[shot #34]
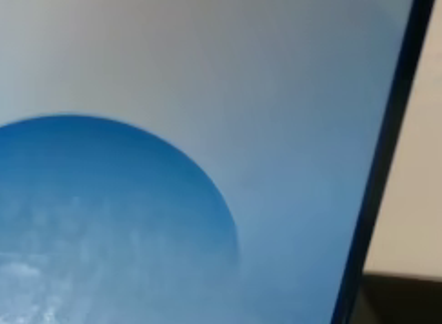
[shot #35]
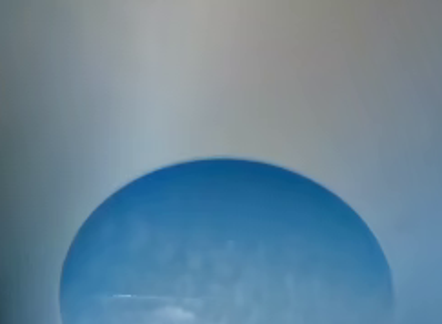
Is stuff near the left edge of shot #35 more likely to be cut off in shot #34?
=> yes
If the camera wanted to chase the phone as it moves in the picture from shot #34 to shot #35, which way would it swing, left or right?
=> right
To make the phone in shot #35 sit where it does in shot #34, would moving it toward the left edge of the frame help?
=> yes
